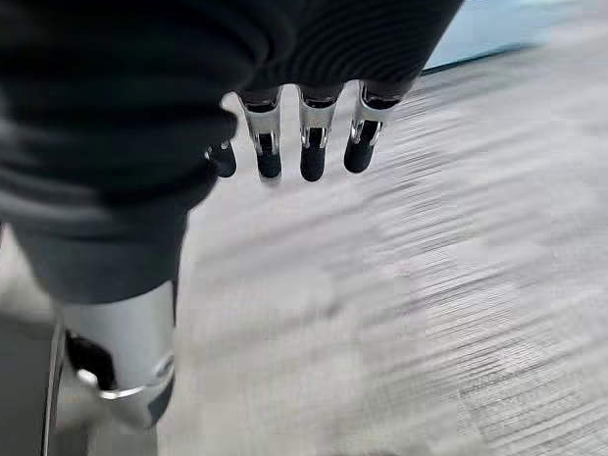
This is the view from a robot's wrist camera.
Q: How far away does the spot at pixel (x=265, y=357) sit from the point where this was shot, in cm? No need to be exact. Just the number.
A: 61
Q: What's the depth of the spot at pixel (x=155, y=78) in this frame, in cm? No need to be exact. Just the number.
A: 5
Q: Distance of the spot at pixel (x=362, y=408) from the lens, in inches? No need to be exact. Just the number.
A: 22
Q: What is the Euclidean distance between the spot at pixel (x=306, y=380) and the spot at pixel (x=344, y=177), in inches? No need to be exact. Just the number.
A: 19
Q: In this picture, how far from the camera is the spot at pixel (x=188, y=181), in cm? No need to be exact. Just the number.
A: 7
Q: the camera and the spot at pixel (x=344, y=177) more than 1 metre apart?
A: No
